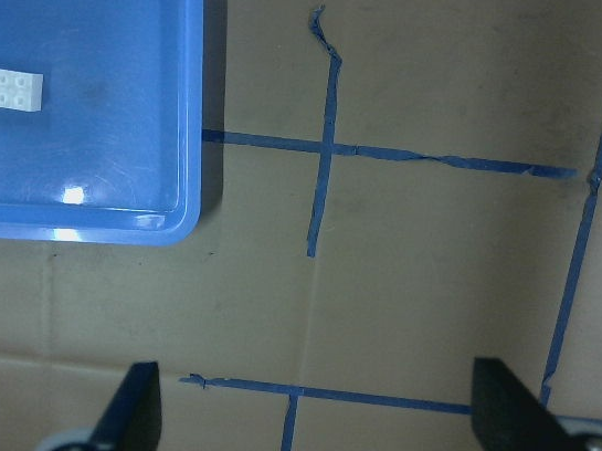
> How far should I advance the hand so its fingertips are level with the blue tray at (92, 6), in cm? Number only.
29.8
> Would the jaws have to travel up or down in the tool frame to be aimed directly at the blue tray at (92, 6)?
up
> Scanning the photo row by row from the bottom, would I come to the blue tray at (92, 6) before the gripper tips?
no
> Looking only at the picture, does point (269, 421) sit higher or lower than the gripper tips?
lower
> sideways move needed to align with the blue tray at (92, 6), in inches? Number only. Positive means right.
-6.6
